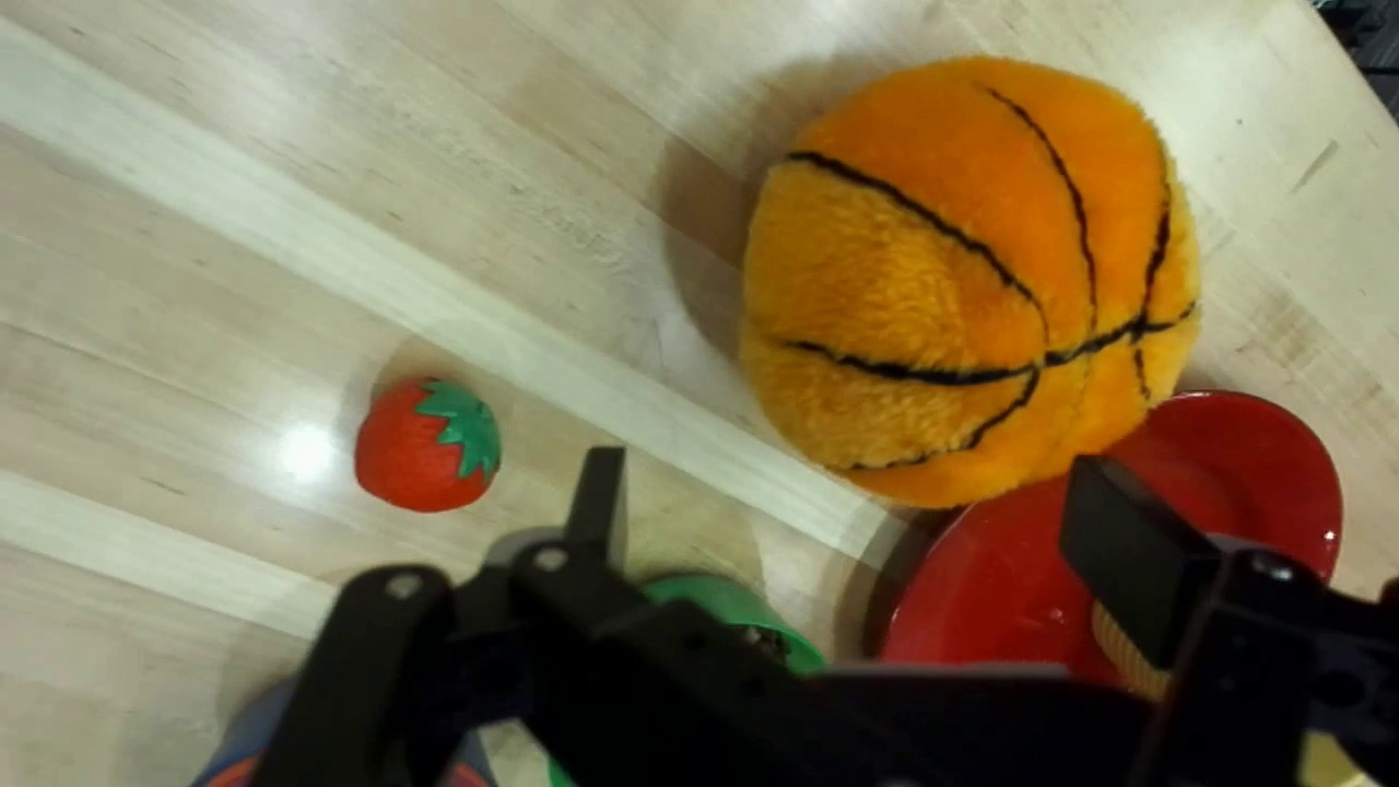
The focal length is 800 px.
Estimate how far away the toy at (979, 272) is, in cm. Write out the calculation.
Physical span ≈ 13.0 cm
Edge pixels: (739, 354), (1187, 202)
Apparent span = √((1187 − 739)² + (354 − 202)²) = 473 px
Depth = focal length × physical span / apparent span = 800 × 13.0 / 473 = 22.0 cm
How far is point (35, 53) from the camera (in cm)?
21.8
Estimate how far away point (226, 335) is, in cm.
25.9
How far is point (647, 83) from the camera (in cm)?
26.0
